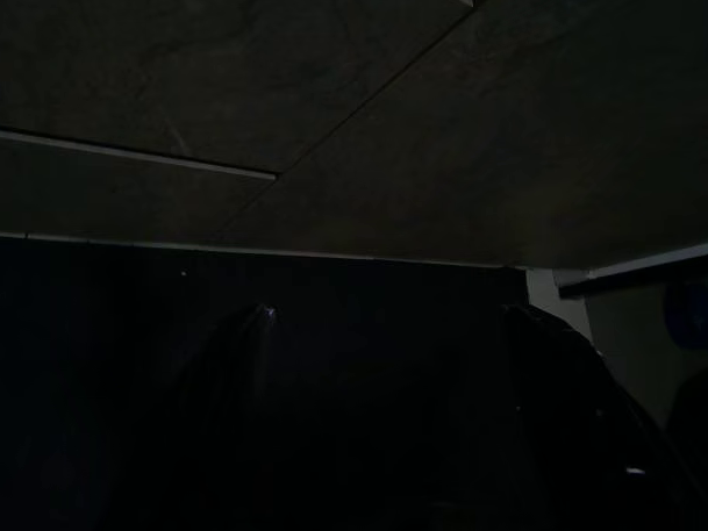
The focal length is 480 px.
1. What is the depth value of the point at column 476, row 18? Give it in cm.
28.6cm
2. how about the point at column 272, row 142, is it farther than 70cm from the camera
No
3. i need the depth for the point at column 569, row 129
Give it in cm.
44.1cm
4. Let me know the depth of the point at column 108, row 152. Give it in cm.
38.7cm
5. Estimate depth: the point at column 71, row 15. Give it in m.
0.250m
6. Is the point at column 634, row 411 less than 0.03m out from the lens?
No
